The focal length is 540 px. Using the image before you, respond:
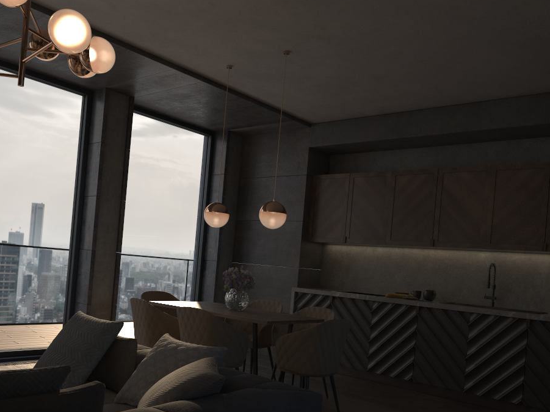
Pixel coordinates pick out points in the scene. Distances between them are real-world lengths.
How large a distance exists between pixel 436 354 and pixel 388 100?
8.92 feet

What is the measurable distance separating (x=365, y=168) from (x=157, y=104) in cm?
270

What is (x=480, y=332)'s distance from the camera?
5197 millimetres

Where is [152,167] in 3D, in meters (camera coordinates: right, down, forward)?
(-1.55, -0.48, 6.94)

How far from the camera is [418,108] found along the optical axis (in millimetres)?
6078

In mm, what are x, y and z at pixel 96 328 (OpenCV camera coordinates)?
(-1084, 739, 3209)

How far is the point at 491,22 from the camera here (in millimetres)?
4030

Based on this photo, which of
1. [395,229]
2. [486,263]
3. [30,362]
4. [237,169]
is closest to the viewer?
[30,362]

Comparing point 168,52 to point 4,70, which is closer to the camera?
point 168,52

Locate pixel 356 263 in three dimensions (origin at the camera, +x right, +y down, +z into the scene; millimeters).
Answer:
(1042, 745, 6886)

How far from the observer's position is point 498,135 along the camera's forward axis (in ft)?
18.9

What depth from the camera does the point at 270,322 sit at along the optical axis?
160 inches

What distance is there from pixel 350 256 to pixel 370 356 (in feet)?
4.82

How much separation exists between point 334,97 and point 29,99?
3206mm

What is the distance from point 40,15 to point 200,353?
315cm

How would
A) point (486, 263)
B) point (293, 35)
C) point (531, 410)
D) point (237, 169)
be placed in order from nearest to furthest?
point (293, 35), point (531, 410), point (486, 263), point (237, 169)

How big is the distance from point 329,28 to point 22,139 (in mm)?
3383

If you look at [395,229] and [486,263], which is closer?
[486,263]

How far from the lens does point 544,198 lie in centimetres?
526

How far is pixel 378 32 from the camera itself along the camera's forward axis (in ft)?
14.2

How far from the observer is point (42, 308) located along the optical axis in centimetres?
576

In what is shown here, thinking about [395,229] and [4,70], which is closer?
[4,70]

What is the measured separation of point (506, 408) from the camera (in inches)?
195
